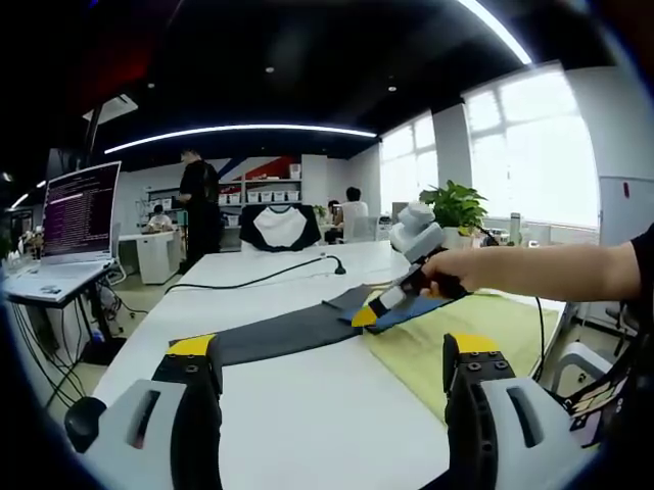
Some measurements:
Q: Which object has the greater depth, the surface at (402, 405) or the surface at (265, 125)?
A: The surface at (265, 125).
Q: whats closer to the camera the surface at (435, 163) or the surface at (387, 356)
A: The surface at (387, 356).
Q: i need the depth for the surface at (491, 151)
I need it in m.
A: About 1.97 meters.
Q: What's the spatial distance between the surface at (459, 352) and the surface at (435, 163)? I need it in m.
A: About 3.49 meters.
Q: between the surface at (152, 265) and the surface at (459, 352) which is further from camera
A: The surface at (152, 265).
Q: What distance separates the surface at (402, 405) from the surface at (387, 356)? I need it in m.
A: About 0.09 meters.
